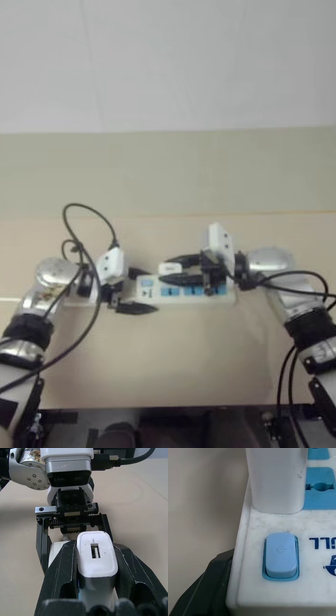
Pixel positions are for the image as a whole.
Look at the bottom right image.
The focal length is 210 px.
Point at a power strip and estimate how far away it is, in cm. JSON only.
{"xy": [325, 564], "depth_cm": 7.5}
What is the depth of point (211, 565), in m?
0.08
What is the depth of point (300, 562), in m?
0.08
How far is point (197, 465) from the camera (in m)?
0.17
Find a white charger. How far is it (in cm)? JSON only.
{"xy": [274, 464], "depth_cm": 7.5}
